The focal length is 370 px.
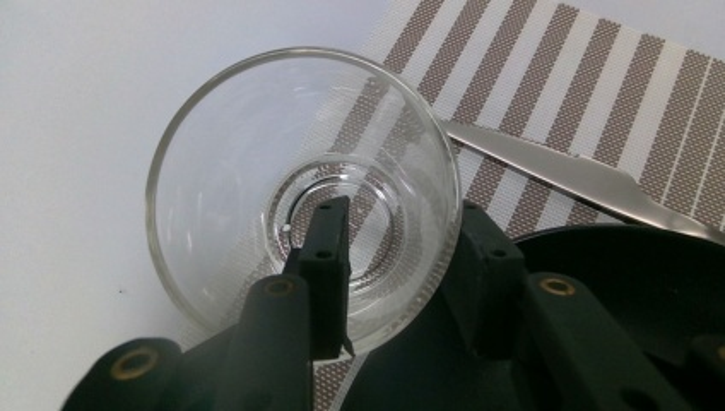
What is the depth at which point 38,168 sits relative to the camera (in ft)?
0.62

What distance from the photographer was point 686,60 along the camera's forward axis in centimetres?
19.2

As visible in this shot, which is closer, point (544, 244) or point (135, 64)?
point (544, 244)

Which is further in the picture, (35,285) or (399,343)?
(35,285)

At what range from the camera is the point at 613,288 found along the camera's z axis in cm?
14.6

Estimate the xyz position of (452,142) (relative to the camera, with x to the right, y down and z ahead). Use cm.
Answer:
(4.5, -3.1, 18.4)

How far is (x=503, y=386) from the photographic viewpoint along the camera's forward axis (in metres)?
0.15

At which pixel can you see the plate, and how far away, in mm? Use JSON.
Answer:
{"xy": [642, 257], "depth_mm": 143}

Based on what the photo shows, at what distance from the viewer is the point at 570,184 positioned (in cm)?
17.3

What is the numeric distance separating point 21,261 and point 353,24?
0.671 ft

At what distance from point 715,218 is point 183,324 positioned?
0.802 ft

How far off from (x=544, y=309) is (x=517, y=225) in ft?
0.38

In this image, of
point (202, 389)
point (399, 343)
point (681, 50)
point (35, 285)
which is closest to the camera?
point (202, 389)

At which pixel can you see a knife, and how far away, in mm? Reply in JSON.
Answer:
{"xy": [590, 178], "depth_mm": 173}

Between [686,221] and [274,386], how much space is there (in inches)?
7.65

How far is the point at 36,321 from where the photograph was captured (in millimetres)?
167

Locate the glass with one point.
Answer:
(257, 170)

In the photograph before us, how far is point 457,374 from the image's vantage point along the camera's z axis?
146 mm

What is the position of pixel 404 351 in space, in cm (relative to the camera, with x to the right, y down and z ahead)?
(1.6, 5.5, 14.0)

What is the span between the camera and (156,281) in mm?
170
